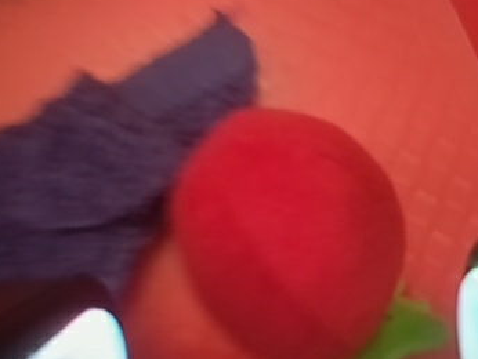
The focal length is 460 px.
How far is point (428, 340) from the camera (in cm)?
9.5
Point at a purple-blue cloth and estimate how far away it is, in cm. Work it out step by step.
Position in the image: (60, 195)
Endpoints: (38, 113), (132, 264)
Size in pixels = √((132 − 38)² + (264 − 113)²) = 178 px
True size ≈ 4.0 cm
Depth = focal length × true size / size in pixels = 460 × 4.0 / 178 = 10.3 cm
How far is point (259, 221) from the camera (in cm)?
7.7
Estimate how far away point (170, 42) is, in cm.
12.6
